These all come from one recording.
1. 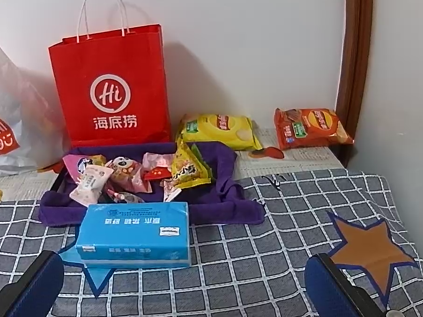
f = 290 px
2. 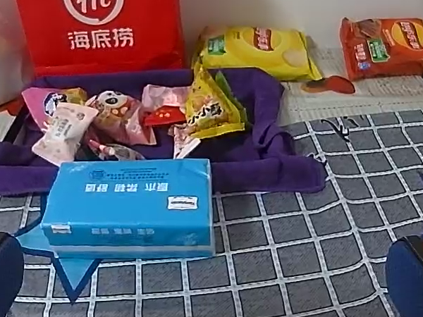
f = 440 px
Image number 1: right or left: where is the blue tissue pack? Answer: left
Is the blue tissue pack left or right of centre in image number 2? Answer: left
